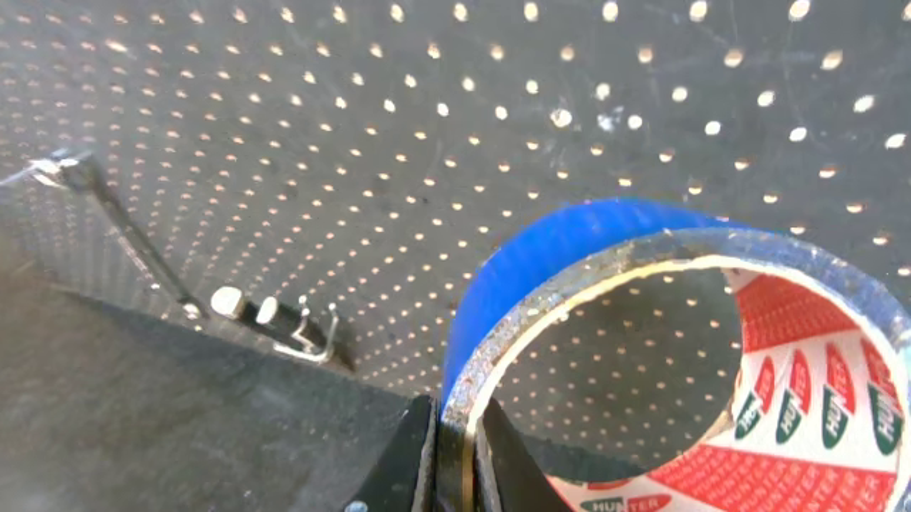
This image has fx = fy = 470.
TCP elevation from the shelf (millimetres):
295
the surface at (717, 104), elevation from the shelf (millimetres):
292
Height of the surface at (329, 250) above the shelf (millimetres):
181
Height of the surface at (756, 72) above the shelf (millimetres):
304
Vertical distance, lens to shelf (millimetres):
388
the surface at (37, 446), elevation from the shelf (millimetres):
0
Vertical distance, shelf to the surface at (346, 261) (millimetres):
173
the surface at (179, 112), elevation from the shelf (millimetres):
275
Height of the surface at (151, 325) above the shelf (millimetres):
0
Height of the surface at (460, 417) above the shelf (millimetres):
304
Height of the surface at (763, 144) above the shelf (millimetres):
278
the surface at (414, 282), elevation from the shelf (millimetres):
166
